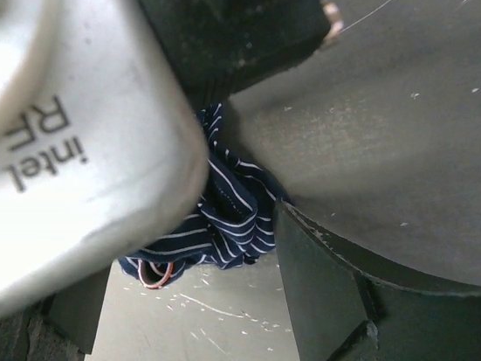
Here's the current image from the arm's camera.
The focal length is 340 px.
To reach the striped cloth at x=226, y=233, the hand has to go right.
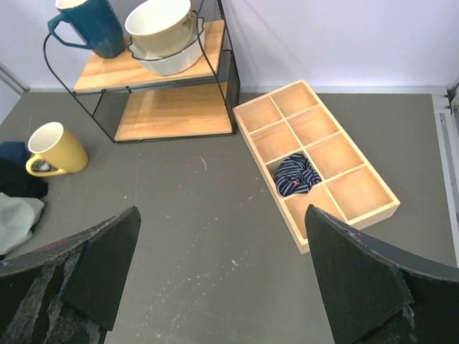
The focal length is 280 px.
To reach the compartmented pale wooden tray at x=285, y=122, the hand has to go right.
